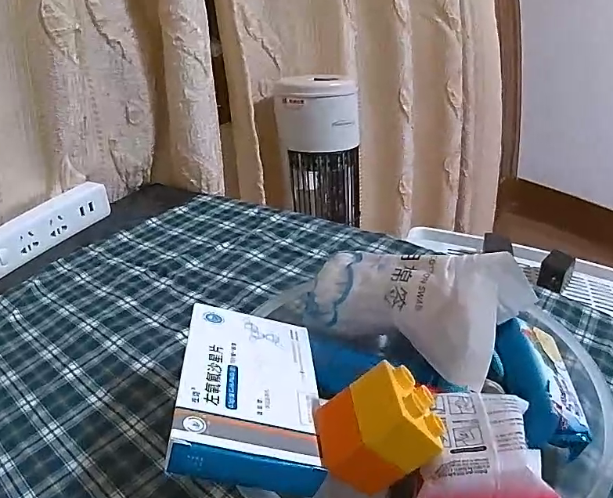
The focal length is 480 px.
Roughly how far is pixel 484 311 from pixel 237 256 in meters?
0.258

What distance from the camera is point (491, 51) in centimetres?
119.4

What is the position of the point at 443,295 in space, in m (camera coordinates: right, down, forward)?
(0.067, 0.020, 0.228)

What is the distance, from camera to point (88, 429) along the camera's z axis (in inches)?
9.76

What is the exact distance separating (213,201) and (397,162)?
1.742ft

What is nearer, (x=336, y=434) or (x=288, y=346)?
(x=336, y=434)

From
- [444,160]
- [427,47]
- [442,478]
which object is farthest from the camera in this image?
[444,160]

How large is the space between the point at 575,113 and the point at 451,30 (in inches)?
62.46

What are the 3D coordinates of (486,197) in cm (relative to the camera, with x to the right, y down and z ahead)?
(53.3, -17.1, 136.1)

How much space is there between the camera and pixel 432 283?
232mm

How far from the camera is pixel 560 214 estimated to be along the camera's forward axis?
7.960 ft

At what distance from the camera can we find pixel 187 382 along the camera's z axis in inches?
7.51

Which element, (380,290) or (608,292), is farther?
(608,292)

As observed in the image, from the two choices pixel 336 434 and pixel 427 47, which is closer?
pixel 336 434

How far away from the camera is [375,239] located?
0.451 meters

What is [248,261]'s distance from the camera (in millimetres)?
421

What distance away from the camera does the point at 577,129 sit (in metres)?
2.185

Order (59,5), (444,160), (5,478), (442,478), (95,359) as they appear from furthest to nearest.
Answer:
1. (444,160)
2. (59,5)
3. (95,359)
4. (5,478)
5. (442,478)

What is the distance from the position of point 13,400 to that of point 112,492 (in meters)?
0.121

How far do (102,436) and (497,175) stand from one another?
134.6 centimetres

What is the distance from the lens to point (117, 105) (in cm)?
55.2

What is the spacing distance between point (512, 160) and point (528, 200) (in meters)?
0.236

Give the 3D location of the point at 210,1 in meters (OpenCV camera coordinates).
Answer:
(-0.107, -0.347, 0.595)
